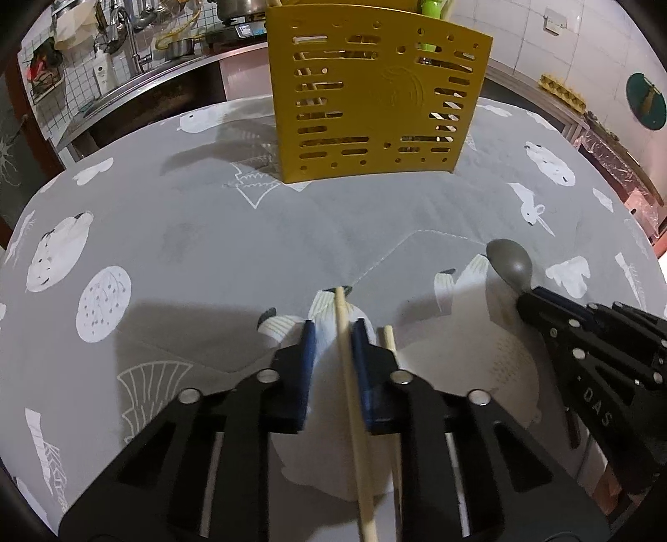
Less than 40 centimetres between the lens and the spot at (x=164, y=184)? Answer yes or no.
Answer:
Yes.
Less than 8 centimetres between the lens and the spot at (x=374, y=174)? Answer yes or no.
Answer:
No.
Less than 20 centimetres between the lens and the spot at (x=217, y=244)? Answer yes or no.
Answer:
Yes.
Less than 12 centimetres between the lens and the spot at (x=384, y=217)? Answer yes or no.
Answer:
No.
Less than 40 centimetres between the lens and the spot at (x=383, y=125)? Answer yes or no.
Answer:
Yes.
